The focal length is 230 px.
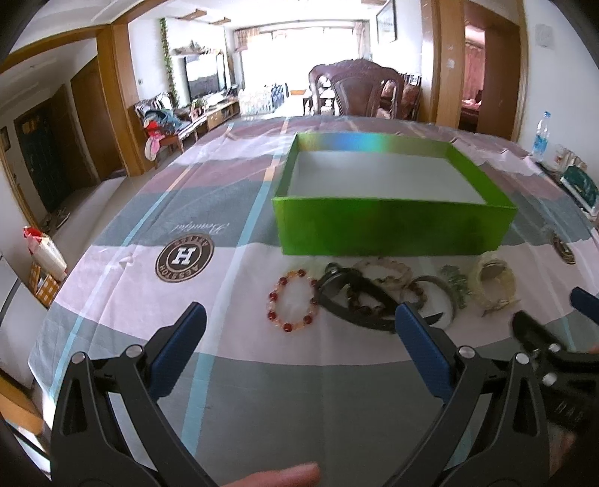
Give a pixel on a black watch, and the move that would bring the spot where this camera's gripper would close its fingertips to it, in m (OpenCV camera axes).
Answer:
[356, 298], offset (0.051, 0.020, 0.069)

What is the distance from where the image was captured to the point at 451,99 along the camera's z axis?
1.570 meters

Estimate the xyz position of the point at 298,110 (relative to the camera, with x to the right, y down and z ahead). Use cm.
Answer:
(-3.0, -242.3, 393.3)

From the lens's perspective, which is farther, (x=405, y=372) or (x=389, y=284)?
(x=389, y=284)

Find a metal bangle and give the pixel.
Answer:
[436, 296]

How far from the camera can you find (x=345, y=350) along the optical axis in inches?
6.59

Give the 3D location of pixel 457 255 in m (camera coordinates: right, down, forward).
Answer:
(0.186, 0.021, 0.227)

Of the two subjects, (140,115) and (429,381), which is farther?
(140,115)

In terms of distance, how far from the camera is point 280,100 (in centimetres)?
439.4

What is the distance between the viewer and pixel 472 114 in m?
2.874

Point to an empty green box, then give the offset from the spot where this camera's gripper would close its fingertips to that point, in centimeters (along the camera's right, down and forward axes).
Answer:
(393, 229), offset (9.0, -4.3, 7.9)

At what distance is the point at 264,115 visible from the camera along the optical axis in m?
4.122

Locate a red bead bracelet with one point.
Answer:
(293, 305)

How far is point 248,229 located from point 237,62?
19.810 feet

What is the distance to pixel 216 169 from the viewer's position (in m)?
0.440

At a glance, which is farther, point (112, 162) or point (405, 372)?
point (112, 162)

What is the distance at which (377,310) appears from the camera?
0.187 meters

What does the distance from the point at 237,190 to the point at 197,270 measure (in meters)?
0.168

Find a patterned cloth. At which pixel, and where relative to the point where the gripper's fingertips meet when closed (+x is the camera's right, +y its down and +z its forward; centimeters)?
[180,240], offset (-16.1, -3.1, 15.0)

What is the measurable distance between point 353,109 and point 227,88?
4.777 metres

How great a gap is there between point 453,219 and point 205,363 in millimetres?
266

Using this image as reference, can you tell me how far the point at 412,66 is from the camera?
6.799 feet

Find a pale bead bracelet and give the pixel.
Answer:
(386, 267)
